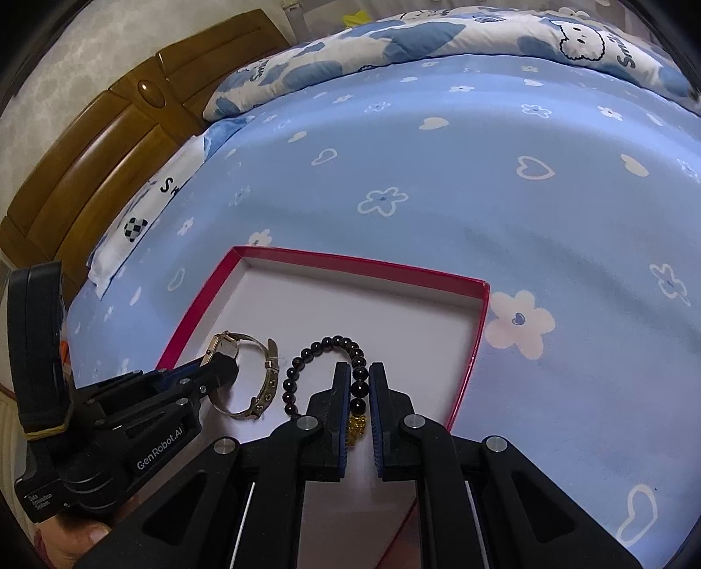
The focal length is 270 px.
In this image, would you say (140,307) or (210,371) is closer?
(210,371)

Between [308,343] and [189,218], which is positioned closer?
[308,343]

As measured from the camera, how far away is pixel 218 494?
0.044 m

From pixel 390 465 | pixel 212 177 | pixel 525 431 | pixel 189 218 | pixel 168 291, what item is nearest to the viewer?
pixel 390 465

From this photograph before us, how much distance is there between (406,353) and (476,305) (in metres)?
0.047

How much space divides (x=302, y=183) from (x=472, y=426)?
295 mm

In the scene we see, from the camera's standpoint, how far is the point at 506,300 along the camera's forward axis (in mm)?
140

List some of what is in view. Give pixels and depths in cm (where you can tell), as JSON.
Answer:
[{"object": "wooden headboard", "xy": [88, 153]}, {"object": "dark bead bracelet", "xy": [316, 350]}, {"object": "shallow red box", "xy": [350, 261], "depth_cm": 16.7}, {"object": "watch", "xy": [246, 376], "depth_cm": 17.6}]

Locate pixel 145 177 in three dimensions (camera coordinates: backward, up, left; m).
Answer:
(-0.747, 0.488, 0.834)

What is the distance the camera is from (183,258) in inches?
13.21

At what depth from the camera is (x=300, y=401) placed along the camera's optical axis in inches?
5.96

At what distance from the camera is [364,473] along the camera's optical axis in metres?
0.118

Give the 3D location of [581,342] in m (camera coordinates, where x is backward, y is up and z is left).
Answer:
(-0.108, -0.023, -0.124)

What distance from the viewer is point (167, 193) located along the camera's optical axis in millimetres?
573

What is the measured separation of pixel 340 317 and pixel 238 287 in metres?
0.117

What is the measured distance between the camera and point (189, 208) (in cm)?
44.8

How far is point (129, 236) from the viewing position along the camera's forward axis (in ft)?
1.708

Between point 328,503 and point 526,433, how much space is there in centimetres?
10.8
